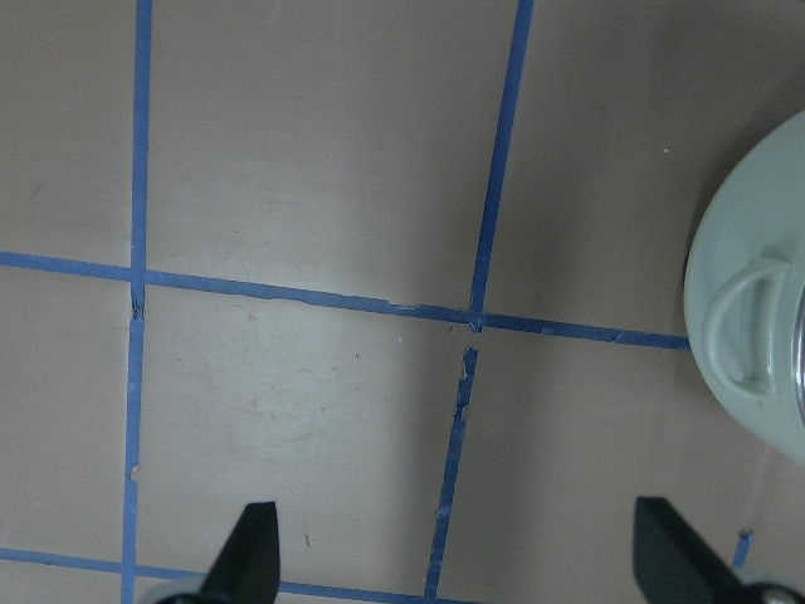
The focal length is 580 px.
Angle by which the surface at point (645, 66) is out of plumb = 90°
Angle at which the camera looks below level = 77°
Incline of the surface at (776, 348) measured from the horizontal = 64°
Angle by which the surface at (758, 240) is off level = 86°
